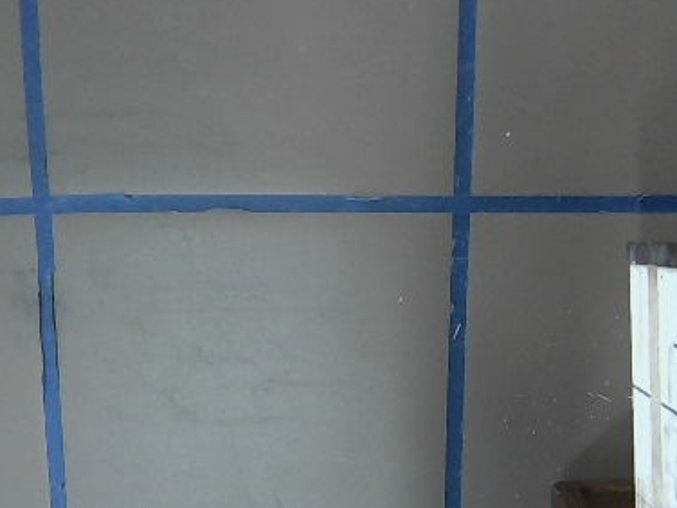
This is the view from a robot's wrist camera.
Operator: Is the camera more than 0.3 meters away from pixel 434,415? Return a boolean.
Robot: true
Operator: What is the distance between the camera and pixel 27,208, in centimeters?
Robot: 48.2
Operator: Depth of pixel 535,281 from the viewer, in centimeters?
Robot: 47.6
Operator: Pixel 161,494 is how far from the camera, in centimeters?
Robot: 49.6
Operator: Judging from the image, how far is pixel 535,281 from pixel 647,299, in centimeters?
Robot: 12.9
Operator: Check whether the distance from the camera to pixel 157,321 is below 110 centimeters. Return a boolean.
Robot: true
